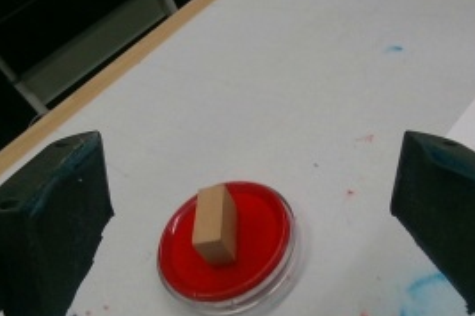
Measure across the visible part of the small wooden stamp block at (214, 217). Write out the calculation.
Physical size ≈ 4.1 cm
Endpoints: (214, 185), (214, 265)
Apparent size = 265 - 185 = 80 px
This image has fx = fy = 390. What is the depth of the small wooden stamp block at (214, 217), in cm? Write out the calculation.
Depth = focal length · physical size / apparent size = 390 · 4.1 / 80 = 20.0 cm
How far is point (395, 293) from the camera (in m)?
0.17
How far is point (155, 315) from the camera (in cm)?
21.0
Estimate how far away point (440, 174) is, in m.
0.09
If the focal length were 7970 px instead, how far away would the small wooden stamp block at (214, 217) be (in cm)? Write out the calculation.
Depth = focal length · physical size / apparent size = 7970 · 4.1 / 80 = 408.5 cm
